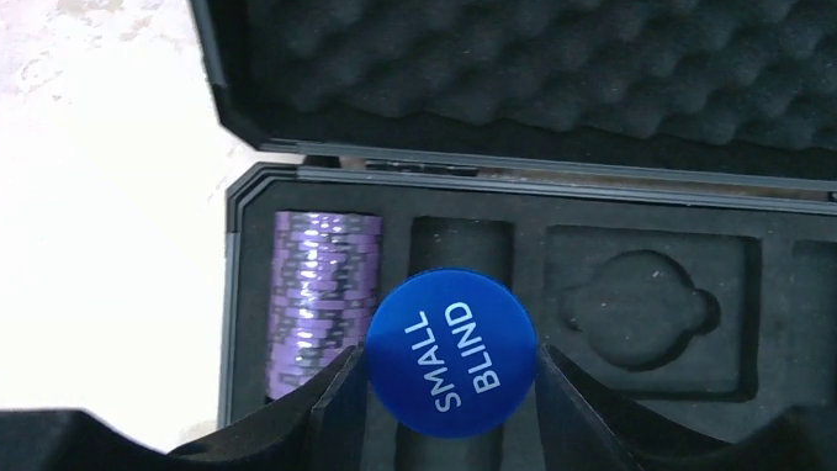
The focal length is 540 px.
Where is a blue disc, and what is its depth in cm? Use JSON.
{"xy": [450, 339], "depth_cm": 14.6}
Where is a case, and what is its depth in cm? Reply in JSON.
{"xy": [715, 54], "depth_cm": 19.5}
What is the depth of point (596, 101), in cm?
20.3
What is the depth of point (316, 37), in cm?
18.5
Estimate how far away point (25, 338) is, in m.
0.244
